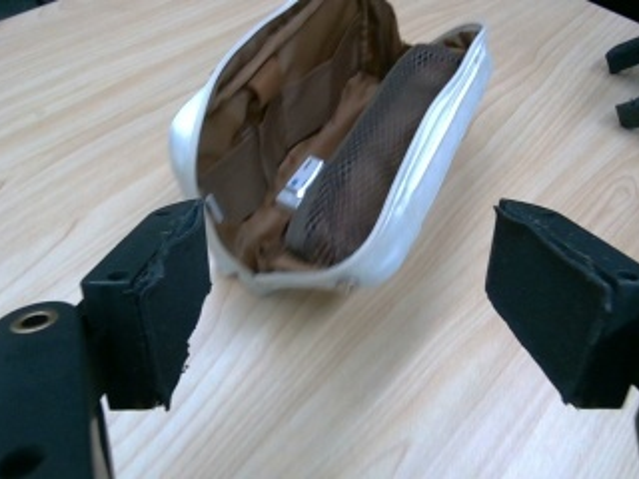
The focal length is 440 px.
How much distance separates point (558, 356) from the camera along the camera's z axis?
8.2cm

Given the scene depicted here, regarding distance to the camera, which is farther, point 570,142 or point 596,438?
point 570,142

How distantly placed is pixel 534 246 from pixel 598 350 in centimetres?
2.3

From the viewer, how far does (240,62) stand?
0.684ft

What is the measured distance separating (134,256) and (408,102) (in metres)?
0.23

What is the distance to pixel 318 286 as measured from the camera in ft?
0.64

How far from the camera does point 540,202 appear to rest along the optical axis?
0.996 ft

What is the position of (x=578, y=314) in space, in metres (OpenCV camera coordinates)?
(0.046, 0.013, 0.076)

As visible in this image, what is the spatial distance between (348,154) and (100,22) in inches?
11.80

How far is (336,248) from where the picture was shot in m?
0.22

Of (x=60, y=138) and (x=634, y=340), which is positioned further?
(x=60, y=138)

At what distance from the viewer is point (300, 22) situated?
0.25 m

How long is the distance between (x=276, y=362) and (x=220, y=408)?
1.40 inches

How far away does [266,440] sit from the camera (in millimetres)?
209

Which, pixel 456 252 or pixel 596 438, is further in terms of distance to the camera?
pixel 456 252

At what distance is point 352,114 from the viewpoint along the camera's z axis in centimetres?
33.9

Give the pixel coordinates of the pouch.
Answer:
(336, 150)

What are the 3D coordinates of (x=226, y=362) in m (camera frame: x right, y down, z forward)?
(-0.049, 0.065, 0.228)
